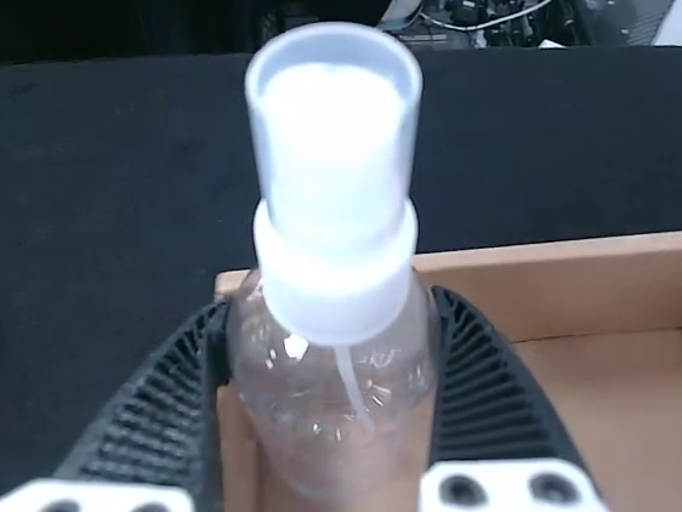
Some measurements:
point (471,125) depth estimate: 0.278 meters
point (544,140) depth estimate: 0.271 meters
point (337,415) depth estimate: 0.120 meters
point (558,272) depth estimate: 0.188 meters
